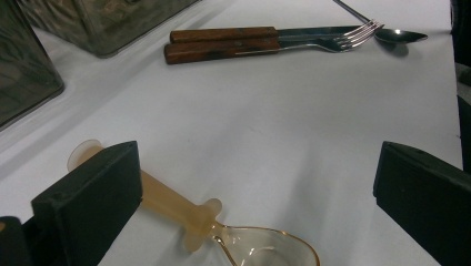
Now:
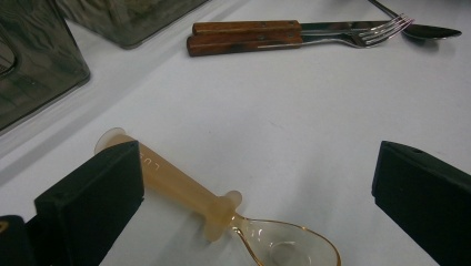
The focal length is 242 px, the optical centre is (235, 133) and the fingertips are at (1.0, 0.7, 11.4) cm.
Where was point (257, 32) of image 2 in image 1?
[234, 39]
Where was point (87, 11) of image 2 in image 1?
[59, 20]
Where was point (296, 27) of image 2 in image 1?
[272, 33]
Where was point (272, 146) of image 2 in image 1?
[252, 152]
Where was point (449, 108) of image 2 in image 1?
[420, 108]
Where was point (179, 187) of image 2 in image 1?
[156, 198]
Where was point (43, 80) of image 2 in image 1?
[12, 92]
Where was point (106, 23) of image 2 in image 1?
[79, 33]
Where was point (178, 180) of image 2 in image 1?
[156, 191]
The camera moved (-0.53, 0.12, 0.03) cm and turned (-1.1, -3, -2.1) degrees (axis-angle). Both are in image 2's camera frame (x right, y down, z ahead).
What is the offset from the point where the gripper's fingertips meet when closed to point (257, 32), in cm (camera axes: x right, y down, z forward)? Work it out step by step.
Match in image 1: (234, 39)
Lens distortion: small
Without the rotation = (234, 39) rotated by (1.1, 3, 2.1) degrees = (250, 34)
Disparity in x = 250 - 257 = -7 px, too small to triangulate
Estimated depth ≈ 20.5 cm
Right of the camera = (x - centre x) × depth / focal length = (257 - 235) × 20.5 / 242 = 1.9 cm
Down from the camera = (y - centre y) × depth / focal length = (32 - 133) × 20.5 / 242 = -8.6 cm
From the fingertips = (right, down, depth) - fingertips = (1.9, -8.6, 20.5) - (1.0, 0.7, 11.4) = (0.9, -9.3, 9.1) cm
Is that point where the fingertips would close? no
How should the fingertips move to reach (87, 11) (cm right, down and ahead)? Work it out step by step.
Match in image 1: (59, 20)
Lens distortion: small
Without the rotation = (59, 20) rotated by (1.1, 3, 2.1) degrees = (80, 12)
Disparity in x = 80 - 87 = -7 px, too small to triangulate
Estimated depth ≈ 19.0 cm
Right of the camera ≈ -11.8 cm
Down from the camera ≈ -9.7 cm
From the fingertips = (right, down, depth) - fingertips = (-11.8, -9.7, 19.0) - (1.0, 0.7, 11.4) = (-12.8, -10.4, 7.6) cm
Is that point where the fingertips would close? no
